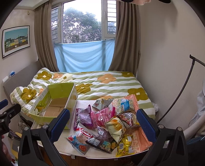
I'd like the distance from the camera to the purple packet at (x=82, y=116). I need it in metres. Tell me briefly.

It's 0.344 meters away.

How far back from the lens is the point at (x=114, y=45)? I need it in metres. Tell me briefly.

About 1.352 meters from the camera.

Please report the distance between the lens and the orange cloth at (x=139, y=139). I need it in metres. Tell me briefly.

Depth: 0.285 meters.

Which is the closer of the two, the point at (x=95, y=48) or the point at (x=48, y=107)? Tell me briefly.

That's the point at (x=48, y=107).

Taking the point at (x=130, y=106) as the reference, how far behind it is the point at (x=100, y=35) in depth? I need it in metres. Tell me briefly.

Approximately 0.855 meters.

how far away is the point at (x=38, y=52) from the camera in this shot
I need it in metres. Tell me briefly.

I'd say 1.039 meters.

